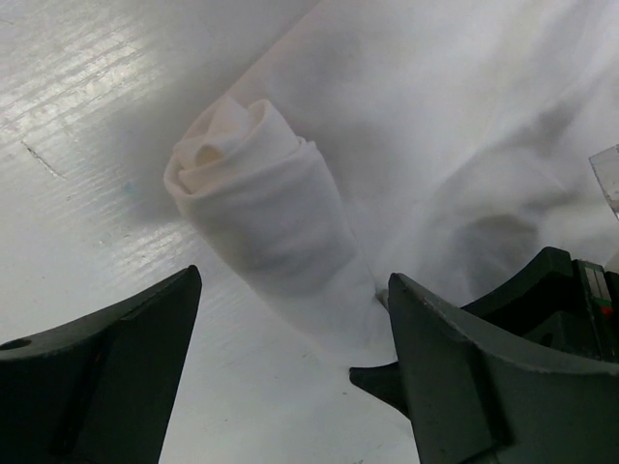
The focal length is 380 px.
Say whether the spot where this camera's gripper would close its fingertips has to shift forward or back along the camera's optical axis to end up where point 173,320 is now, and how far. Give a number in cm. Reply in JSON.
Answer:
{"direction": "back", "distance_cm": 2.8}

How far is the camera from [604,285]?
16.0 cm

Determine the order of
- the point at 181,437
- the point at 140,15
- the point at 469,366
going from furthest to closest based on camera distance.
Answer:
the point at 181,437, the point at 140,15, the point at 469,366

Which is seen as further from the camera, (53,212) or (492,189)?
(492,189)

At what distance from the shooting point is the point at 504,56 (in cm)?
18.5

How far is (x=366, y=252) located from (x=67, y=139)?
151mm

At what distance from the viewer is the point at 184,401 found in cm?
22.4

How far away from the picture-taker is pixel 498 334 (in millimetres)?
87

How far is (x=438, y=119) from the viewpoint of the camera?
0.190m

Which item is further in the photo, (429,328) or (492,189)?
(492,189)

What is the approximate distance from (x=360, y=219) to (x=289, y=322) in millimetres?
66

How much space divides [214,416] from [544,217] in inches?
9.39

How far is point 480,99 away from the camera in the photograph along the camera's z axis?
192 mm

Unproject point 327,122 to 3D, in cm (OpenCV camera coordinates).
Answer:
(0.9, -5.2, 17.6)

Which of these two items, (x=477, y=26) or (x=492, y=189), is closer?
(x=477, y=26)

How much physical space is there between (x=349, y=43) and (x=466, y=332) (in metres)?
0.131

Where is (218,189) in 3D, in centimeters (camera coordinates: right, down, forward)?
(-3.3, -1.6, 14.0)

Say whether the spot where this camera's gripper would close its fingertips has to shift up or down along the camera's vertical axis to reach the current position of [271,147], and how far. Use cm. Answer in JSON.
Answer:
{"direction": "up", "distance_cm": 5.1}

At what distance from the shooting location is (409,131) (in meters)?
0.189

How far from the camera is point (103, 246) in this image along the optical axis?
17.0cm

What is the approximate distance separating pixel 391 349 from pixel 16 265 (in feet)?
0.636

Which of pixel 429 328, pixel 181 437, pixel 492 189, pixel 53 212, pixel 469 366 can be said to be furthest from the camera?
pixel 181 437

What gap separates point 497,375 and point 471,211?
0.557 ft

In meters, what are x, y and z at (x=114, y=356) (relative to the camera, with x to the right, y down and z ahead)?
(-0.044, 0.028, 0.085)

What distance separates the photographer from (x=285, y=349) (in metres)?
0.229

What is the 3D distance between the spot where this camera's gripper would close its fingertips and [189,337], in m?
0.044

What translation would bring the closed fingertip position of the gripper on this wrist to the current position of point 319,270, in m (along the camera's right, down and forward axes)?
(0.011, -0.001, 0.028)
